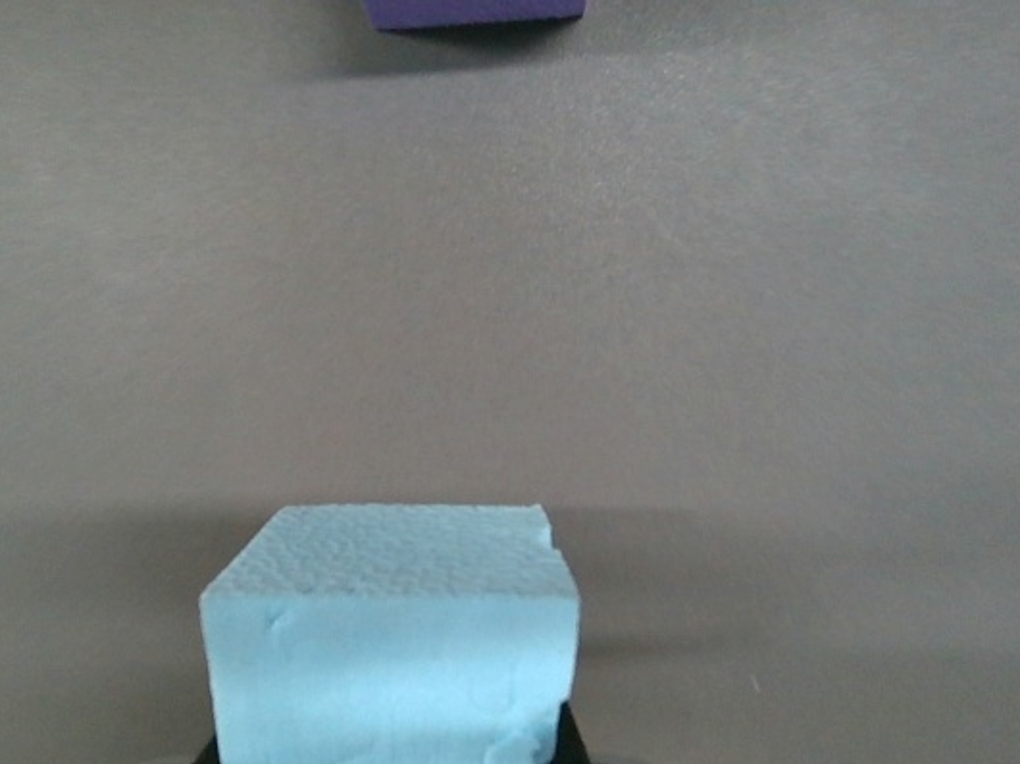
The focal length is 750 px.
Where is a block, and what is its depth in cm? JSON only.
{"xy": [391, 645], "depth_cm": 10.9}
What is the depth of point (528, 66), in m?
0.215
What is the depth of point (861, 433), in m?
0.223
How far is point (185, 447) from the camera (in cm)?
24.0
